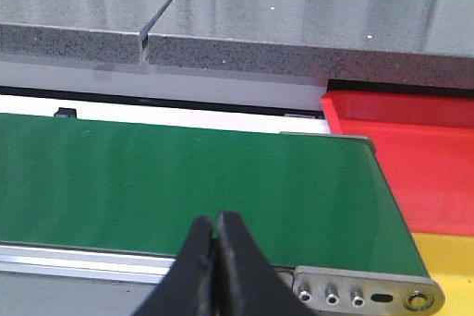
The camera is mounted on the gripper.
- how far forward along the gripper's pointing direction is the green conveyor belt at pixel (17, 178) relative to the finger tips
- Approx. 7.0 inches.
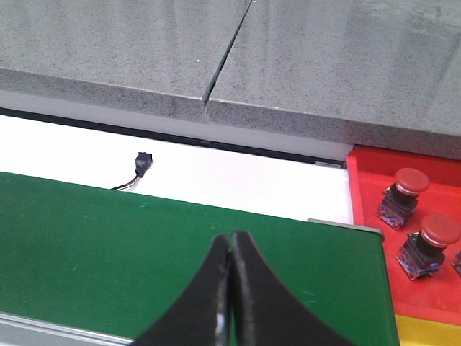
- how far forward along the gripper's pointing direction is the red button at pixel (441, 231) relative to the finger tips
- Approx. 8.7 inches.
